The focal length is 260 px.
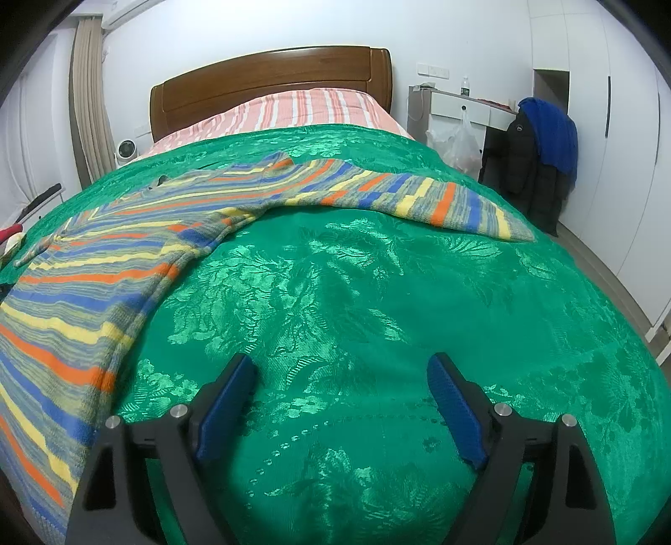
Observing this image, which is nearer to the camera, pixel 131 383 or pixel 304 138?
pixel 131 383

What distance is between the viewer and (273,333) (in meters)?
0.125

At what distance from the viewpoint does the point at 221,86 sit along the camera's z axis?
4.144ft

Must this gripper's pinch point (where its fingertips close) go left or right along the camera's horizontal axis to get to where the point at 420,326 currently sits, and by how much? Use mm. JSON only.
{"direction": "right", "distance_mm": 41}

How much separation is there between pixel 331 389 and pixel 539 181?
1867 mm

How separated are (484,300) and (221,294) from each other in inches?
6.22

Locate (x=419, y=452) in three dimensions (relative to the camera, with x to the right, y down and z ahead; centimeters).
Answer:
(3.0, 6.1, 7.8)

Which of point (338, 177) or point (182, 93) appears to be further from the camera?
point (182, 93)

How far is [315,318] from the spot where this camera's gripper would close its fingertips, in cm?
2.5

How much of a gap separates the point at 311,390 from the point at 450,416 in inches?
2.21

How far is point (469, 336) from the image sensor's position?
0.119m

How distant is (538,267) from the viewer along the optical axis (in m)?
0.160

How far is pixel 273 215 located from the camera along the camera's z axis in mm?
227

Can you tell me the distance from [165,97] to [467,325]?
2.304 metres

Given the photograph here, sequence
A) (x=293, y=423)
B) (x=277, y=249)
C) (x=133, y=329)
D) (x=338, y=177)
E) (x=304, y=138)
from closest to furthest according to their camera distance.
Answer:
(x=293, y=423) < (x=133, y=329) < (x=277, y=249) < (x=338, y=177) < (x=304, y=138)

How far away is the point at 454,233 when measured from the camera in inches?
7.47

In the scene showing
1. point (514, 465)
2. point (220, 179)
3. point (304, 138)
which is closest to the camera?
point (514, 465)

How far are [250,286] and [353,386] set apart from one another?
88 mm

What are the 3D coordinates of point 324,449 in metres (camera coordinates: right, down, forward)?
(-0.005, 0.059, 0.081)

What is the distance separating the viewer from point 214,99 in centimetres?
130.4

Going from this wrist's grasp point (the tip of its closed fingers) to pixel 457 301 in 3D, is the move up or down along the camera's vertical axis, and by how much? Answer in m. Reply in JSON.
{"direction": "up", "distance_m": 0.029}

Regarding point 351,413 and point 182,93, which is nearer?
point 351,413

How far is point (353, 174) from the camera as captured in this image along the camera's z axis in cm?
28.6

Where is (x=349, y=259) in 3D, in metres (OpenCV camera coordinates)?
(0.008, -0.019, 0.169)

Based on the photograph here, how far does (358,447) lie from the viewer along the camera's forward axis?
0.082 meters

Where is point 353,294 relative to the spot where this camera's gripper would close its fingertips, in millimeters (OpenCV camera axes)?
(7, -33, 15)

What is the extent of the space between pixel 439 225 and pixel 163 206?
0.328 meters
